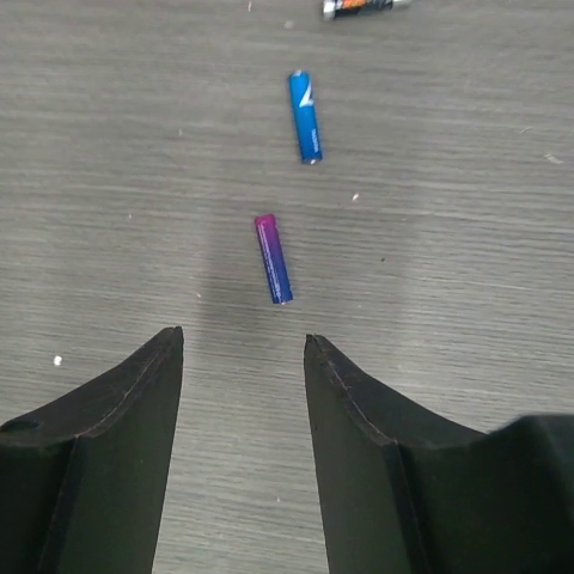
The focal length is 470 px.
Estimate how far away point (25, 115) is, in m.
0.237
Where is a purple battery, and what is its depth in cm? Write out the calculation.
Location: (266, 226)
Edge pixels: (264, 216), (283, 302)
Apparent size = √((283 - 264)² + (302 - 216)²) = 88 px
Actual size ≈ 4.2 cm
Depth = focal length · actual size / apparent size = 470 · 4.2 / 88 = 22.4 cm
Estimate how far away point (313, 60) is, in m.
0.226
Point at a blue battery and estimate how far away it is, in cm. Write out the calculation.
Location: (300, 84)
Edge pixels: (297, 71), (311, 163)
Apparent size = √((311 - 297)² + (163 - 71)²) = 93 px
Actual size ≈ 4.3 cm
Depth = focal length · actual size / apparent size = 470 · 4.3 / 93 = 21.7 cm
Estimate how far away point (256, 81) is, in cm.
22.8
